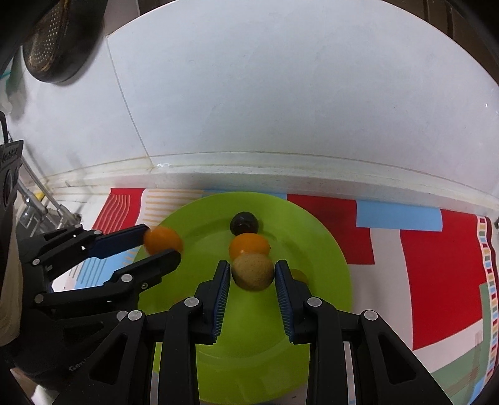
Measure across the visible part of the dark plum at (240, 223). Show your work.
Real size ≈ 2.9 cm
Opposite edges: (229, 225), (258, 221)
Apparent size = √((258 − 229)² + (225 − 221)²) = 29 px
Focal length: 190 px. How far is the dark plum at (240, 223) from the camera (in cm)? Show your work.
Depth = focal length × real size / apparent size = 190 × 2.9 / 29 = 19.0 cm
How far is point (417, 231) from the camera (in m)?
0.183
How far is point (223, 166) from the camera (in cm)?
22.4
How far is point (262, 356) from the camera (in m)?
0.127
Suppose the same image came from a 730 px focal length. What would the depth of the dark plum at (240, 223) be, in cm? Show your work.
Depth = focal length × real size / apparent size = 730 × 2.9 / 29 = 73.0 cm
